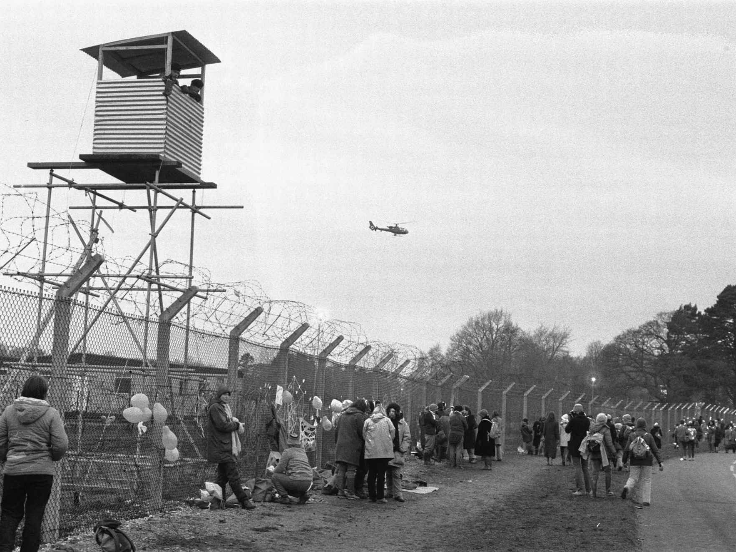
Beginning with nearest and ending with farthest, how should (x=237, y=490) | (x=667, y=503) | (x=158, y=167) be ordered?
(x=237, y=490), (x=667, y=503), (x=158, y=167)

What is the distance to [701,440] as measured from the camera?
6053 centimetres

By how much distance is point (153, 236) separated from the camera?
19.6 metres

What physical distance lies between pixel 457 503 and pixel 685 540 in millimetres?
4095

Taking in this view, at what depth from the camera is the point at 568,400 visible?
3742cm

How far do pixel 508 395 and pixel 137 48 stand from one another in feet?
54.5

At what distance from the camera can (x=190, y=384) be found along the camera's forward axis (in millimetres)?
11692

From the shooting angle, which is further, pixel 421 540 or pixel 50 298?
pixel 421 540

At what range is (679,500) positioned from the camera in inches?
655

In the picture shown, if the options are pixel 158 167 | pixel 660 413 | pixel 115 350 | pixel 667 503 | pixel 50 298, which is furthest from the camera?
pixel 660 413

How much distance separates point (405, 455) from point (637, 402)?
112 feet

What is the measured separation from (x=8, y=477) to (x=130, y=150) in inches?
523

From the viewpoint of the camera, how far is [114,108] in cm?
1946

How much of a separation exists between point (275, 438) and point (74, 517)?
4.58m

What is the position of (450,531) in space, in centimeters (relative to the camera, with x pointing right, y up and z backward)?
(100, -311, -1131)

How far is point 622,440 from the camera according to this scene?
21008mm

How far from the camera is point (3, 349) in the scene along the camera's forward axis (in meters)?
7.33

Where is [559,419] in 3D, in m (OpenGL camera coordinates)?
(7.08, -5.30, -34.29)

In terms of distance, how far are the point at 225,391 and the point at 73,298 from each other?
10.4ft

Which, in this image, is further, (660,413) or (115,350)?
(660,413)

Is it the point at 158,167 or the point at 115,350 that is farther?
the point at 158,167

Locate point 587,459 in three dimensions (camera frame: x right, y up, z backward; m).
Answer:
(3.88, -3.25, -16.40)

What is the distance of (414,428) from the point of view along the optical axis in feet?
77.0
